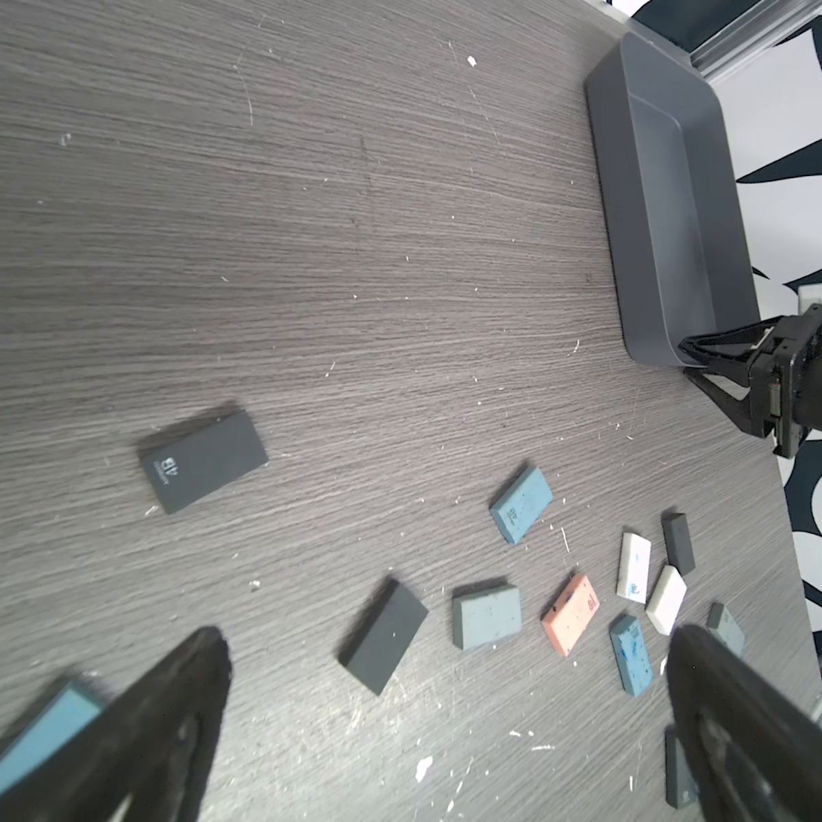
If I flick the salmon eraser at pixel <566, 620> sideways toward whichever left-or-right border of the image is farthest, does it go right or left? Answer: Left
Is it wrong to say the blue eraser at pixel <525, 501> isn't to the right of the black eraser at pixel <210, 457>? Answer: Yes
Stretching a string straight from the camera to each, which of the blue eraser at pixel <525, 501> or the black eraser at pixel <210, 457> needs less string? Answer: The black eraser
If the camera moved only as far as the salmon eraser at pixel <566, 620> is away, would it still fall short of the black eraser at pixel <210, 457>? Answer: No
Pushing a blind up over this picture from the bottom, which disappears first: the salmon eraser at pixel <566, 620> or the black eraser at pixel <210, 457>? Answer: The salmon eraser
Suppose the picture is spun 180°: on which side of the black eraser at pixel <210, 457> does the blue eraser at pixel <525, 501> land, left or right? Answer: Left
